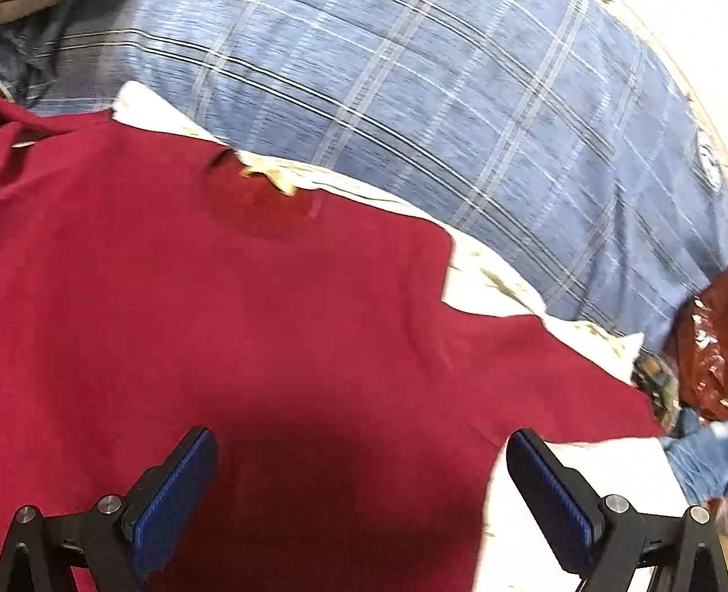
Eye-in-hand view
The spot at (327, 91): more than 14 cm from the lens or not?
yes
In the actual world, the spot at (264, 140) is how far from the spot at (401, 66)? A rough figure will do.
15 cm
How far off is the spot at (338, 66) from whoever took this picture? A rough figure will do.
29 cm
I want to know how far the spot at (401, 66) is from the camera. A rough figure will do.
29 cm
Let me check the distance from the spot at (414, 168) to the spot at (500, 254). A rough figure will do.
14 cm
what's the real distance the spot at (327, 91) to the spot at (511, 73)
A rough figure will do.
19 cm
